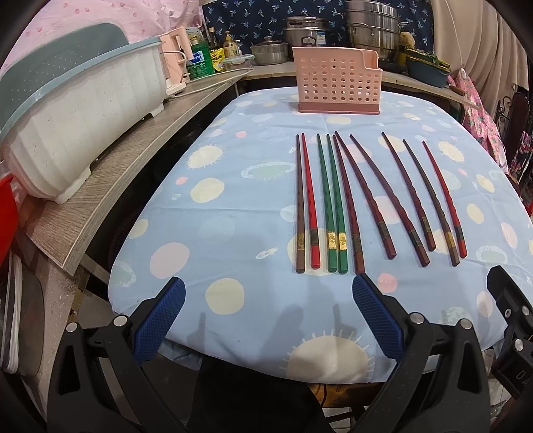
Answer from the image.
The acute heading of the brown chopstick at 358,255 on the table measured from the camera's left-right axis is 83°.
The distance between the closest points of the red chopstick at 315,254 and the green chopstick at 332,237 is 0.8cm.
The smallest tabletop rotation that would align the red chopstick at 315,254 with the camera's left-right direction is 85°.
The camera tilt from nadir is 41°.
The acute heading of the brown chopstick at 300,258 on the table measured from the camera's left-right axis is 84°.
